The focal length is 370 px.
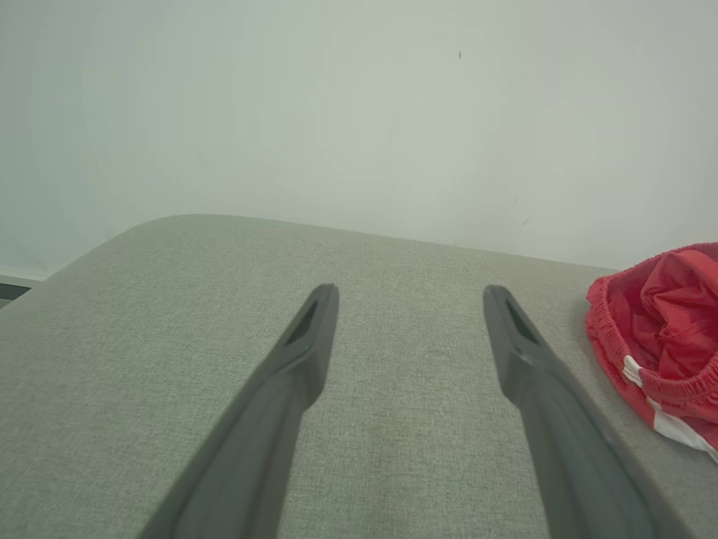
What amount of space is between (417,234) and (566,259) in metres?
0.297

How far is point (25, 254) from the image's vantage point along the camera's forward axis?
2.518ft

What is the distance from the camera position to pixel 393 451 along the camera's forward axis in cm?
20.9

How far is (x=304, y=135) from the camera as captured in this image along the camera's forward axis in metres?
0.620

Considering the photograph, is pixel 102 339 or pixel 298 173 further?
pixel 298 173

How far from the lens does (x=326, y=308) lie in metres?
0.096

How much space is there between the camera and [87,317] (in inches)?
11.85

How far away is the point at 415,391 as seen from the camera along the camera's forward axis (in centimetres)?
24.5

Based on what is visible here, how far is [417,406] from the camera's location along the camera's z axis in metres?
0.235

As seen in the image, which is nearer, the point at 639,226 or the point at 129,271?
the point at 129,271

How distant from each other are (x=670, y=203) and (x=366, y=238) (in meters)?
0.582

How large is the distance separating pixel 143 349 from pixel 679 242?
0.857 m

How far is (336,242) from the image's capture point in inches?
17.59

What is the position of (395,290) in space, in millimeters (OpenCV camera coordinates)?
(36, 21, 351)

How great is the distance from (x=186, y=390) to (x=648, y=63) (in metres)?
0.750

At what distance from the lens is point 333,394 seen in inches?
9.48

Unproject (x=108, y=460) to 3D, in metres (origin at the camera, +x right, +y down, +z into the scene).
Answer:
(-0.137, 0.105, 0.202)

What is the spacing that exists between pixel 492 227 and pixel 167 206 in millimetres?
598

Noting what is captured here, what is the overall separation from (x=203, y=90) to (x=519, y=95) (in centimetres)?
50.3

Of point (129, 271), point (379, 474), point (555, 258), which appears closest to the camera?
point (379, 474)

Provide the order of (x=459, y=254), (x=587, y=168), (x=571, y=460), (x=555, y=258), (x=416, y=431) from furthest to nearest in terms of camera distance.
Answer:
(x=555, y=258), (x=587, y=168), (x=459, y=254), (x=416, y=431), (x=571, y=460)

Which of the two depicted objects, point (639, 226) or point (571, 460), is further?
point (639, 226)

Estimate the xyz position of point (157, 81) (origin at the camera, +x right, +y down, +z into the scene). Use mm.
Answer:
(-317, -298, 607)
